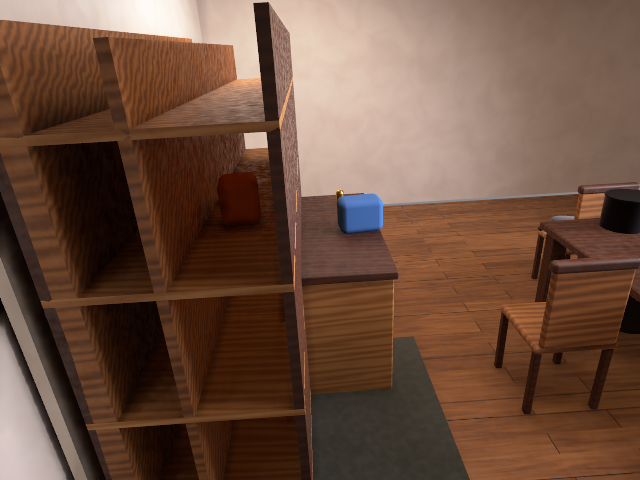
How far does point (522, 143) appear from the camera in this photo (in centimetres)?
549.0

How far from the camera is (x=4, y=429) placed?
57.66 inches

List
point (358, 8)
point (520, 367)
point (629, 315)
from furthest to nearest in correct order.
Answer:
point (358, 8)
point (629, 315)
point (520, 367)

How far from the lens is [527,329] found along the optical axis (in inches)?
93.67

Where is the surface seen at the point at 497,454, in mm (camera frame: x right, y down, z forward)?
(903, 1091, 2198)

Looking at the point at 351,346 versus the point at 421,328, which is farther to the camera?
the point at 421,328

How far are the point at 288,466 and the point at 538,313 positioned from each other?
5.341 feet

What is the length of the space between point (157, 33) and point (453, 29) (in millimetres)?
3310

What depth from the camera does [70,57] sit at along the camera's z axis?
151.1cm

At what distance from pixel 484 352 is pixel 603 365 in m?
0.742

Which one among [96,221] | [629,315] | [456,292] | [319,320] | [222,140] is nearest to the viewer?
[96,221]

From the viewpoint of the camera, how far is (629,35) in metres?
5.028

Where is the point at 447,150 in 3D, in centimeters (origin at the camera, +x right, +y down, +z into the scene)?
(161.9, -113.7, 548.7)

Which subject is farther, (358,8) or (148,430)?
(358,8)

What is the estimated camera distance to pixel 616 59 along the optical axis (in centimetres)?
512.9

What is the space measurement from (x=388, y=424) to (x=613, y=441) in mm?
1148

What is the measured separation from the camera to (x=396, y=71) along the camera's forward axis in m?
5.083

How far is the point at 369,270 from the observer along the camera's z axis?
2.322 meters

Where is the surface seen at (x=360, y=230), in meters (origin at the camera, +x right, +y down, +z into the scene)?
(0.259, -0.061, 2.765)

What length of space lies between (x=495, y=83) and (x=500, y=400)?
4.012 meters

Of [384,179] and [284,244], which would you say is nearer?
[284,244]

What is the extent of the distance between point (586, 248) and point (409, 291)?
1437 millimetres

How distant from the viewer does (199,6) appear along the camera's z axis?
186.29 inches
